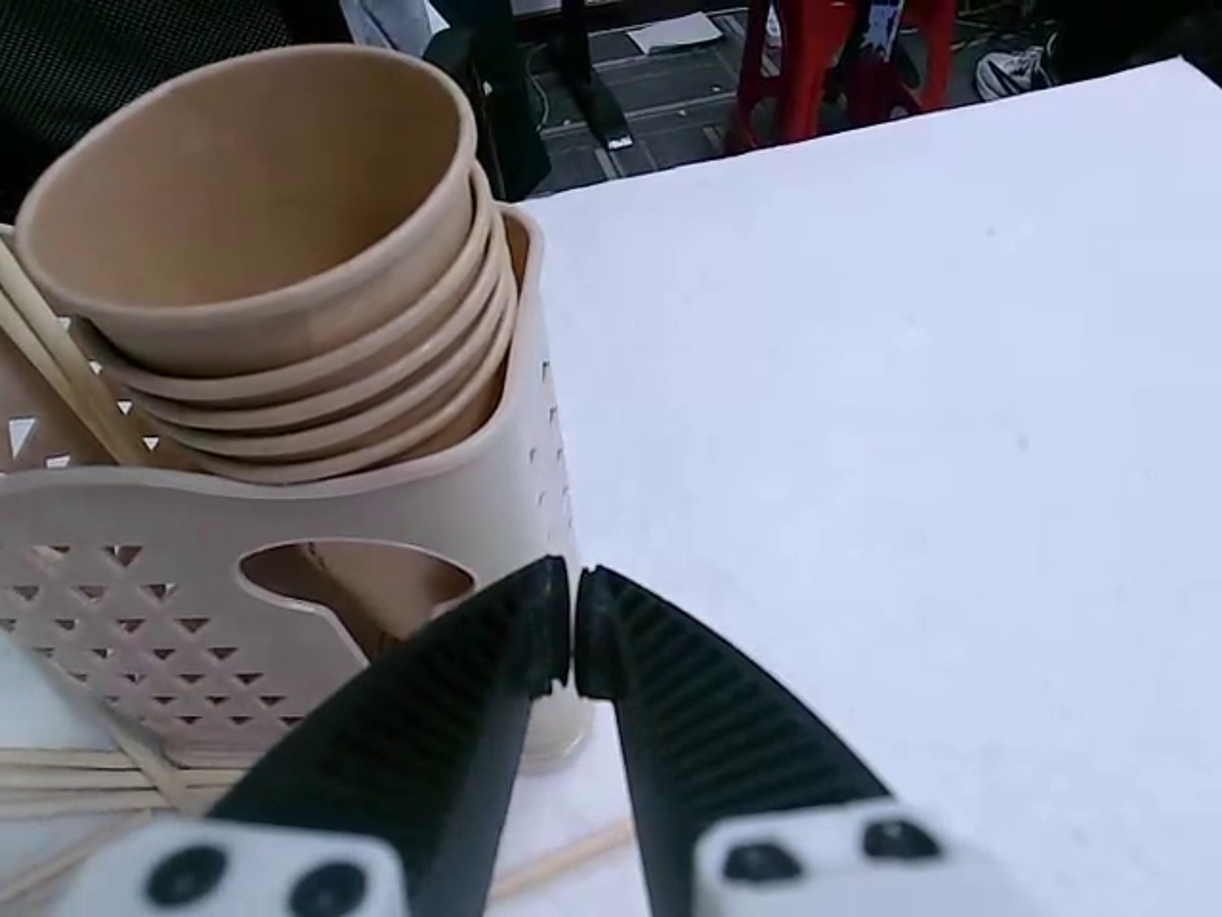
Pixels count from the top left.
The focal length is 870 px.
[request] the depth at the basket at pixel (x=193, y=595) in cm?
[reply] Roughly 19.1 cm.
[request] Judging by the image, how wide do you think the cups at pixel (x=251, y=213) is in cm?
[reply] 7.0 cm, roughly.
